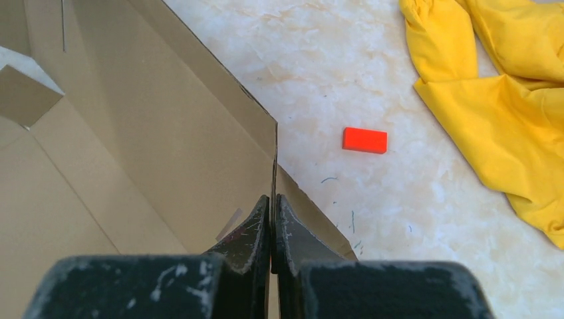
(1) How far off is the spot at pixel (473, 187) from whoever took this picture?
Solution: around 34.2 centimeters
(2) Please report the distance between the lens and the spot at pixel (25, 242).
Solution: around 29.7 centimeters
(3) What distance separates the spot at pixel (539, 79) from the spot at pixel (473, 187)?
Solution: around 16.7 centimeters
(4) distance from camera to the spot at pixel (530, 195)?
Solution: around 30.8 centimeters
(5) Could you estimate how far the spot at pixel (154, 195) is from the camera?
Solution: around 31.2 centimeters
